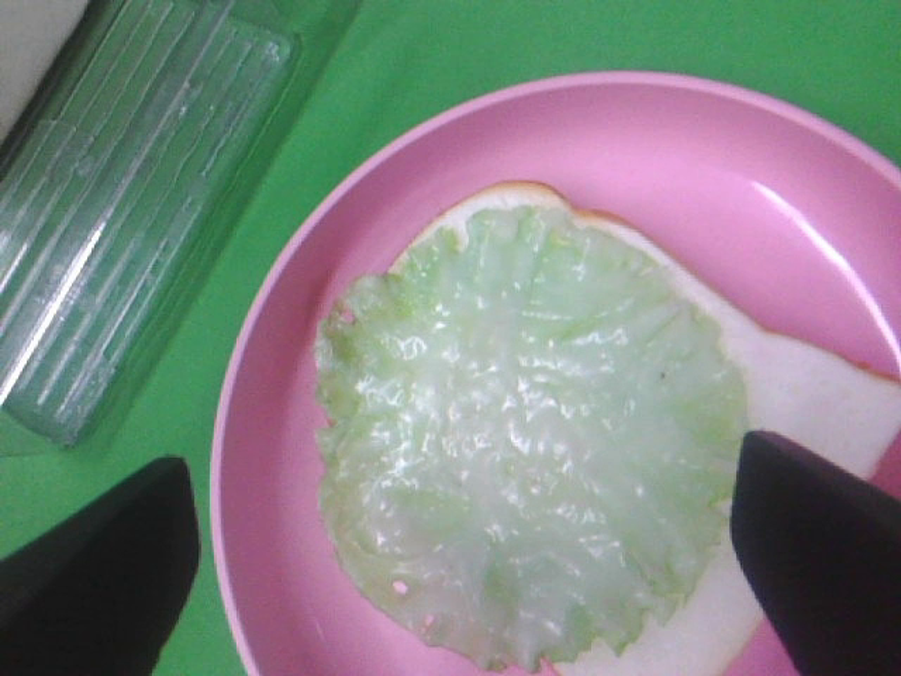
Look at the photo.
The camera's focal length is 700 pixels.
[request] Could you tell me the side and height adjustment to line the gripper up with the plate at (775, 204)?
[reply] Right 9.3 cm, up 2.9 cm
